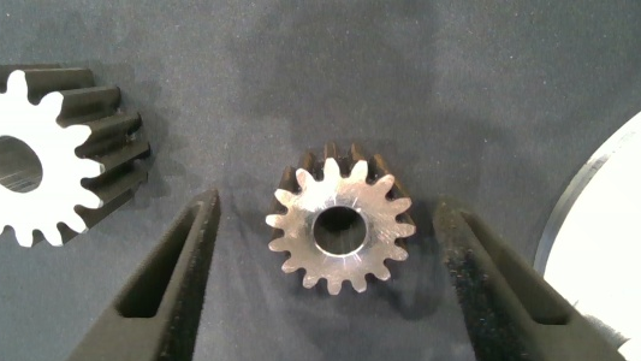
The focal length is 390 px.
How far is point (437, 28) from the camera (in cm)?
11.3
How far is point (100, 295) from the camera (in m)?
0.158
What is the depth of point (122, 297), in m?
0.083
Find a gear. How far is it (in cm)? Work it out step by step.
Location: (12, 132)
Edge pixels: (34, 66), (37, 230)
Span in pixels = √((37 − 34)² + (230 − 66)²) = 164 px
Actual span ≈ 4.5 cm
Distance from the camera = focal length × actual span / span in pixels = 390 × 4.5 / 164 = 10.7 cm
